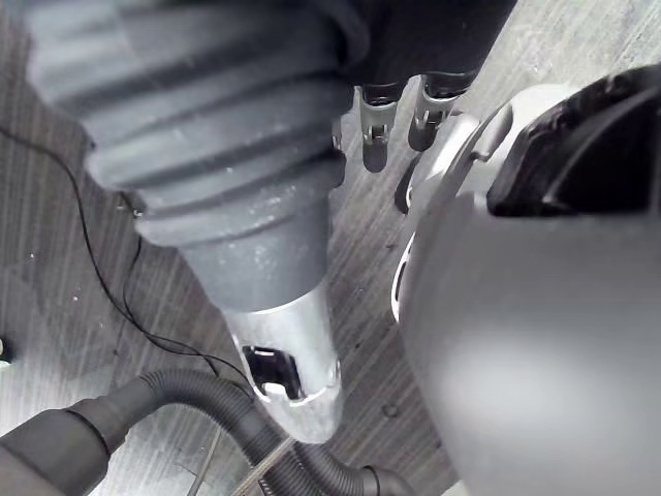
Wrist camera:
Please verify whether the lens is less than 40 centimeters from the surface at (70, 349). -> no
How do the surface at (635, 404) and the surface at (157, 149) compare, which is closer to the camera? -> The surface at (157, 149) sits closer.
Which is farther away in this picture, the surface at (197, 301) or the surface at (530, 272)? -> The surface at (197, 301).
Could you estimate how far the surface at (579, 369) is from the camera? -> I'd say 8 centimeters.
Camera-to-surface at (627, 406) range? -> Looks like 7 centimeters.
Estimate how far the surface at (635, 404) lies from the surface at (530, 272) in the physical scene. -> Around 4 centimeters.
